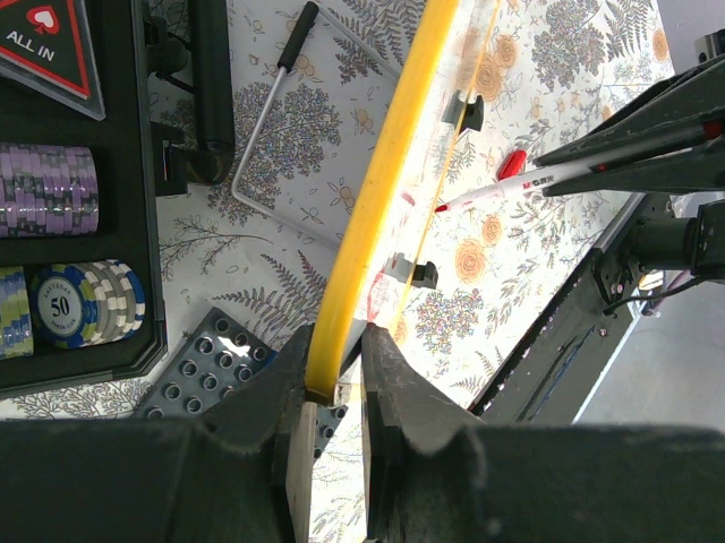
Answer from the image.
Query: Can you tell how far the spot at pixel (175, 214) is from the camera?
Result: 292 mm
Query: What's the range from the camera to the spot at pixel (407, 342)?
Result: 404 mm
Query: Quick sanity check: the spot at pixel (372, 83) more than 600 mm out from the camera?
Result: no
